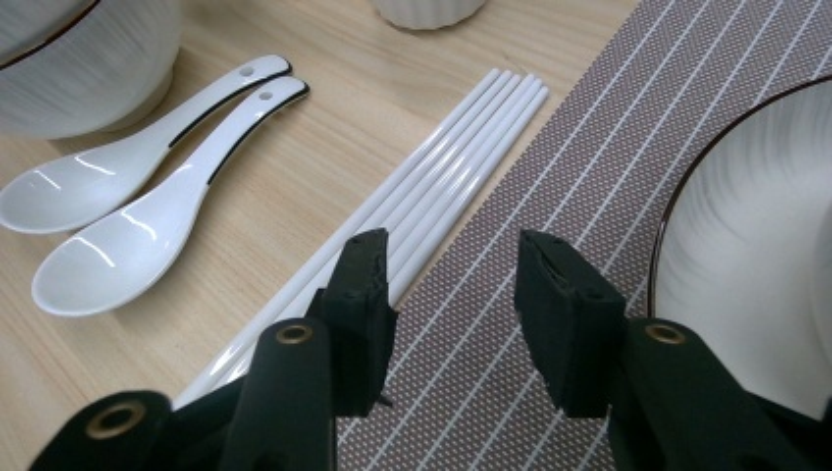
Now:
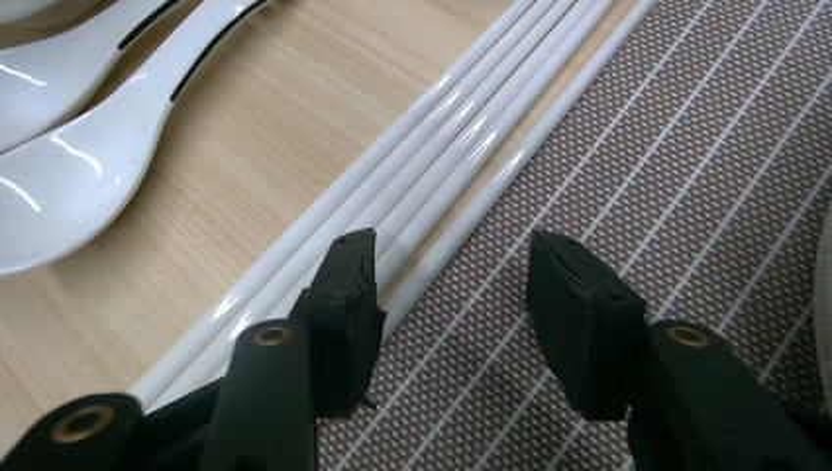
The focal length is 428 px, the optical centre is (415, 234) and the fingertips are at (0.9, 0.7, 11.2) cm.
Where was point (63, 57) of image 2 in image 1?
[128, 154]
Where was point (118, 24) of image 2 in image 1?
[169, 129]
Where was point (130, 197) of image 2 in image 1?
[177, 255]
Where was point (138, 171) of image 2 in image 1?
[182, 236]
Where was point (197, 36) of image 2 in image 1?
[229, 135]
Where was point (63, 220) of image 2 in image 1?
[128, 274]
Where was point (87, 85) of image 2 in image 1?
[144, 174]
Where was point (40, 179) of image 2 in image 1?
[114, 243]
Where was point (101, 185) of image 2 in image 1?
[155, 247]
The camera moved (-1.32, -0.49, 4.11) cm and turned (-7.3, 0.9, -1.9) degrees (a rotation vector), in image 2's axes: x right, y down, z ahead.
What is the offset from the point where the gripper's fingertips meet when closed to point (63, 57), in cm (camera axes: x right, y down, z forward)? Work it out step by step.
Match in image 1: (128, 154)
Lens distortion: small
Without the rotation = (128, 154) rotated by (7.3, -0.9, 1.9) degrees = (112, 84)
Parallax in x = 112 - 63 = 49 px
Pixels from centre = 112 - 415 = -303 px
Depth = (focal length · move right - pixels from centre · move ahead) / parallax = (428 · (-1.32) - (-303) · 4.11) / 49 = (-564.96 - (-1245.33)) / 49 = 680.37 / 49 = 13.9 cm
Right of the camera = (x - centre x) · depth / focal length = (63 - 415) · 13.9 / 428 = -11.4 cm
Down from the camera = (y - centre y) · depth / focal length = (57 - 234) · 13.9 / 428 = -5.7 cm
Offset = (right, down, depth) - fingertips = (-11.4, -5.7, 13.9) - (0.9, 0.7, 11.2) = (-12.3, -6.4, 2.7) cm
Would the fingertips close on that exact spot? no
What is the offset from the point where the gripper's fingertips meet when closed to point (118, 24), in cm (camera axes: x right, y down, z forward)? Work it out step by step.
Match in image 1: (169, 129)
Lens distortion: small
Without the rotation = (169, 129) rotated by (7.3, -0.9, 1.9) degrees = (154, 59)
Parallax in x = 154 - 118 = 36 px
Pixels from centre = 154 - 415 = -261 px
Depth = (focal length · move right - pixels from centre · move ahead) / parallax = (428 · (-1.32) - (-261) · 4.11) / 36 = (-564.96 - (-1072.71)) / 36 = 507.75 / 36 = 14.1 cm
Right of the camera ≈ -9.9 cm
Down from the camera ≈ -7.0 cm
Offset = (right, down, depth) - fingertips = (-9.9, -7.0, 14.1) - (0.9, 0.7, 11.2) = (-10.8, -7.7, 2.9) cm
Would the fingertips close on that exact spot? no
